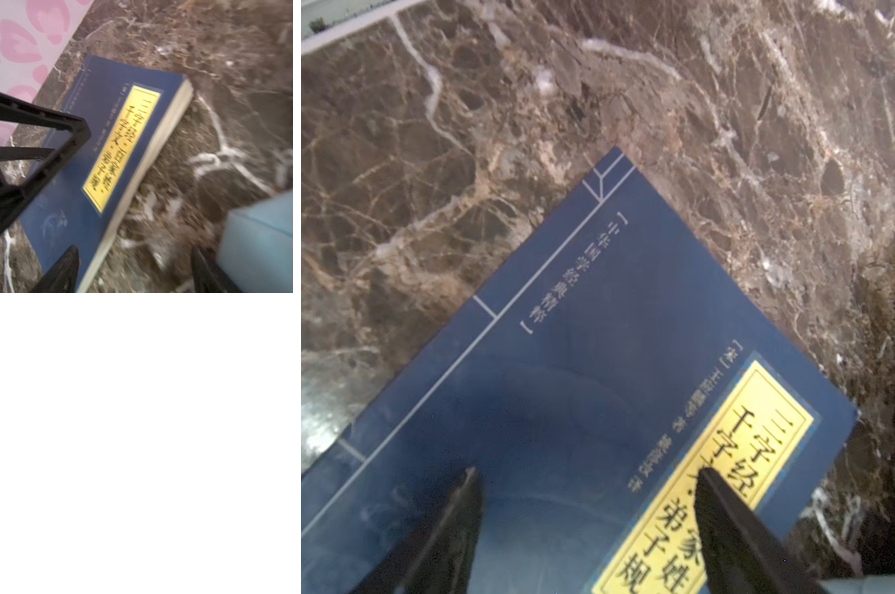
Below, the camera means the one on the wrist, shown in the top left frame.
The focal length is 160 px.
Along the camera's viewing axis, the yellow label near <123, 148> is 12.0 centimeters out.
The spot at pixel <95, 107> lies at roughly 14.9 centimeters from the camera.
The spot at pixel <270, 207> and the yellow label near <123, 148> are 9.2 centimeters apart.
From the viewpoint of this photo, the spot at pixel <275, 179> is 9.6 centimeters away.
When the spot at pixel <270, 207> and the spot at pixel <209, 271> are compared by distance to the camera, the closer is the spot at pixel <209, 271>.
